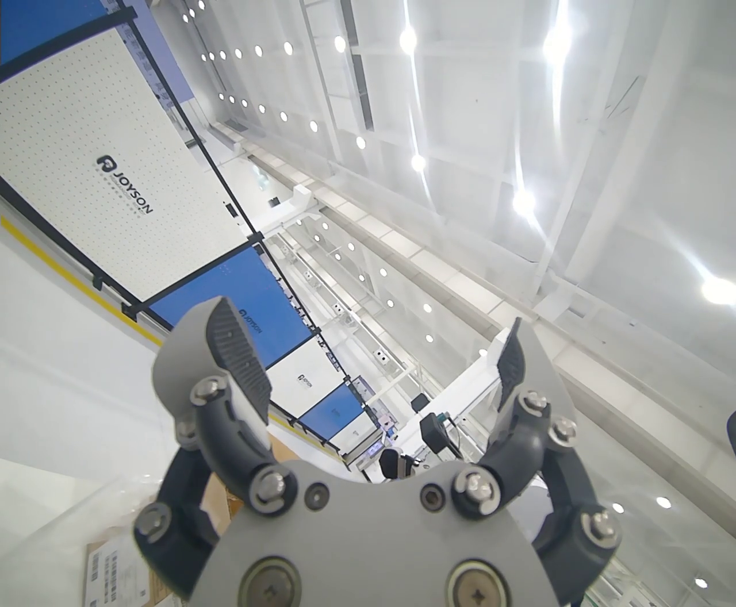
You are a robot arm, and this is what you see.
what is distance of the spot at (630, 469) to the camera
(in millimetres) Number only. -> 7151
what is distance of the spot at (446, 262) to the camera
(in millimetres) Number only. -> 10341
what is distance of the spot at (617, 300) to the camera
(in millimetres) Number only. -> 7034
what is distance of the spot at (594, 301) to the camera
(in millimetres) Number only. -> 7483
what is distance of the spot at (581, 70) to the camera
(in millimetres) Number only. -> 5266
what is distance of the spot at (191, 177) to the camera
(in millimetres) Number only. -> 1852
